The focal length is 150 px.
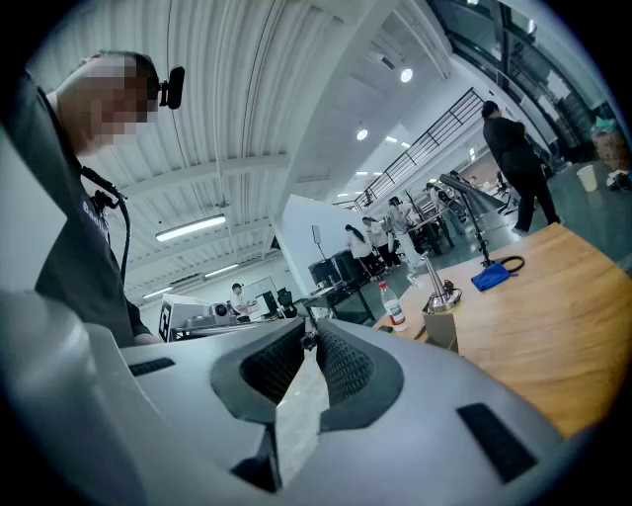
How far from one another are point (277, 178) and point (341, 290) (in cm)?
207.1

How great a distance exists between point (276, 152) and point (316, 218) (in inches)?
79.30

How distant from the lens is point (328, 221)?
3.817 meters

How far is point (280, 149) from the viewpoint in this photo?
1.882 m

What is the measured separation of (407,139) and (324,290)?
579.1cm

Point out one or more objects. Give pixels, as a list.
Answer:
- dark stub [308, 341]

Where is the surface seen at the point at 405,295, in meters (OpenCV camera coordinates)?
(0.585, 0.291, 0.853)

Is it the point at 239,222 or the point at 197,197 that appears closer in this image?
the point at 197,197

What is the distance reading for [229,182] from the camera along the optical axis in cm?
197.1

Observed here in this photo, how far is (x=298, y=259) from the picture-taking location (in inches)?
132.87

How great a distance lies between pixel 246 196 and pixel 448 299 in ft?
9.626

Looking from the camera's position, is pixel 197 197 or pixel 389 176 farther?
pixel 389 176

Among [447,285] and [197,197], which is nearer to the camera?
[447,285]

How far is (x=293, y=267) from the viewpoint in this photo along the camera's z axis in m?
3.305

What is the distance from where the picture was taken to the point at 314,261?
3.481 m

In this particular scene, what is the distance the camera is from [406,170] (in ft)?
15.086

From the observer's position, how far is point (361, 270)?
3757mm

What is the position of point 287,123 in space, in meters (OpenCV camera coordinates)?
(-0.336, -1.587, 1.512)
